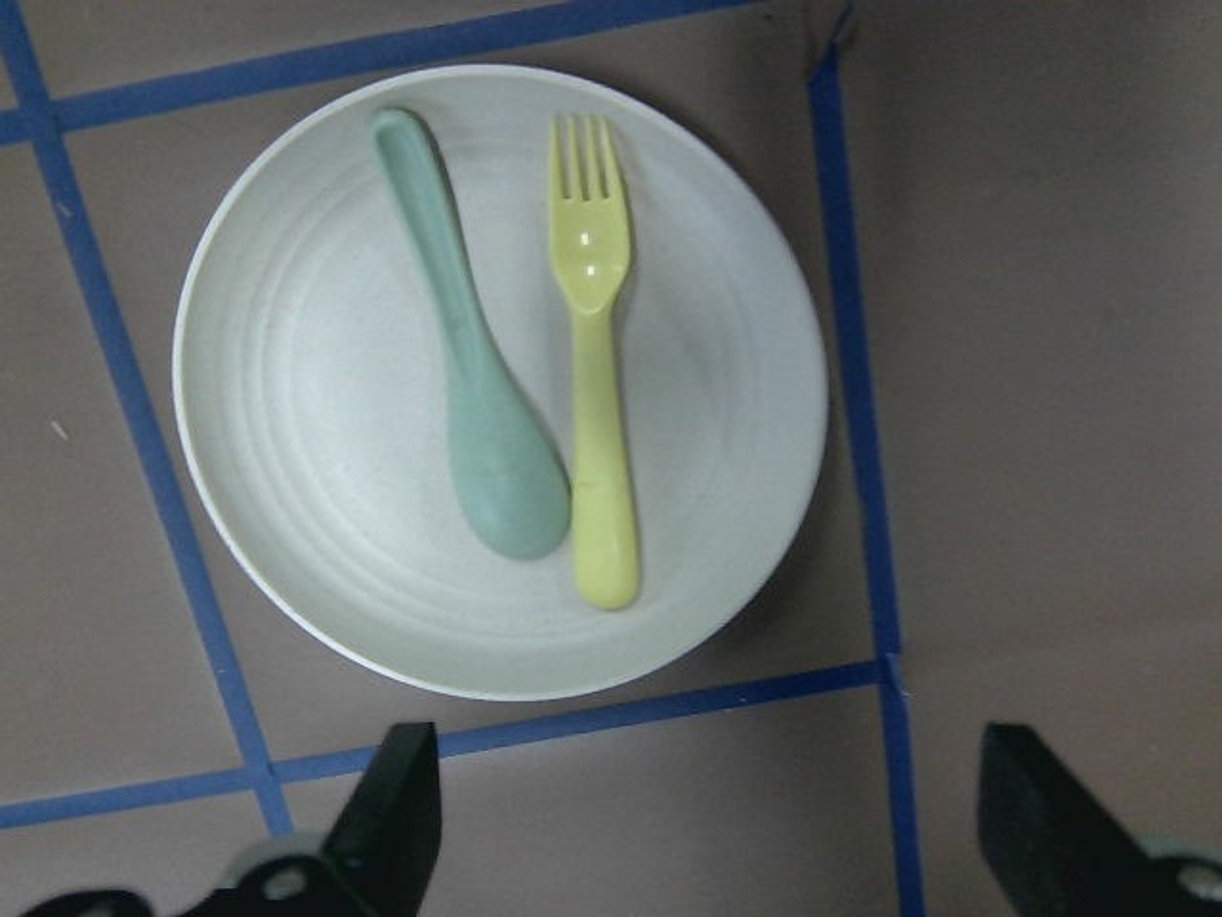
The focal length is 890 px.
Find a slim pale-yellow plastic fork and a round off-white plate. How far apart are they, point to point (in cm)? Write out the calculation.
Slim pale-yellow plastic fork: pixel (587, 199), depth ≈ 27.0 cm
Round off-white plate: pixel (308, 352), depth ≈ 28.9 cm
Gap across the image ≈ 10.1 cm
Depth gap = 28.9 - 27.0 = 1.9 cm
Total distance = √(gap across the image² + depth gap²) = √(10.1² + 1.9²) = 10.3 cm
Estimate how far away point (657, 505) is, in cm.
31.2
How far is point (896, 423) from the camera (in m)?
0.305
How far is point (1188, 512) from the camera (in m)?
0.318
